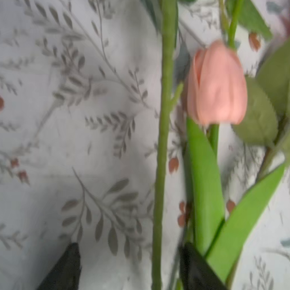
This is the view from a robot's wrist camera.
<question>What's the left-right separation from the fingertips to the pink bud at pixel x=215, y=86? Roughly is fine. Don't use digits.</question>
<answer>Five centimetres to the right</answer>
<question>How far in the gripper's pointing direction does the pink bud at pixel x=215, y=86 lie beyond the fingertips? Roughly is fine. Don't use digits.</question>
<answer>Four centimetres</answer>
